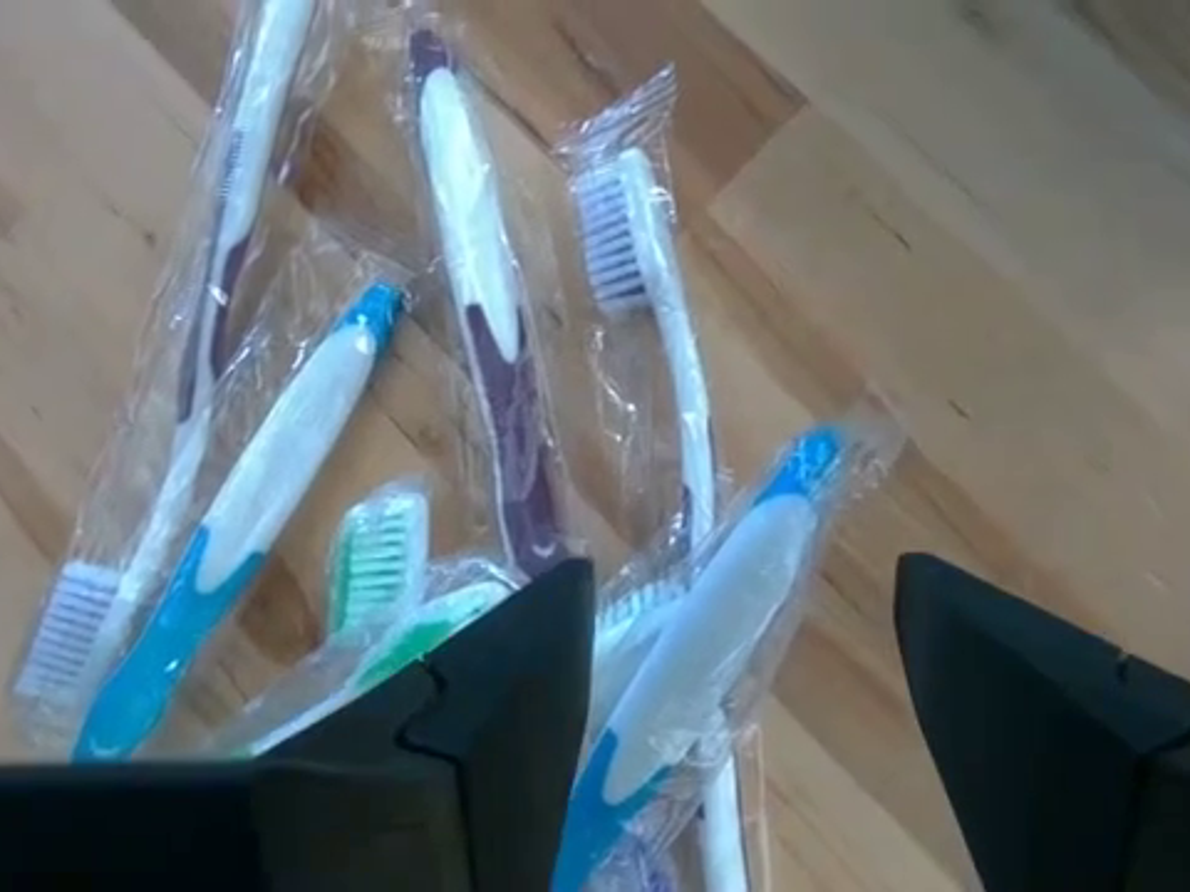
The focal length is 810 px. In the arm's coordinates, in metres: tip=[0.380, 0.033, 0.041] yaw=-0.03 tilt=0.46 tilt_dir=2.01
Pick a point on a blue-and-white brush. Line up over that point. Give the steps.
Blue-and-white brush: at (705, 630)
Spot straight below the gripper: (763, 579)
Offset right in the image ≈ -0.009 m
Offset up in the image ≈ -0.008 m
Image right, in the arm's axes = (cos(yaw), sin(yaw)) = (cos(-0.03), sin(-0.03)) = (1.000, -0.030)
Image up, in the arm's axes = (-sin(yaw), cos(yaw)) = (0.030, 1.000)
Move = offset right × image right + offset up × image up = -0.009 × (1.000, -0.030) + (-0.008) × (0.030, 1.000) = (-0.009, -0.008) m
Goal = tip + move = (0.380, 0.033) + (-0.009, -0.008) = (0.371, 0.025) m
Length of the move = √((-0.009)² + (-0.008)²) = 0.012 m
Lined up before moving (within 0.02 m)? 0.012 < 0.02, so yes
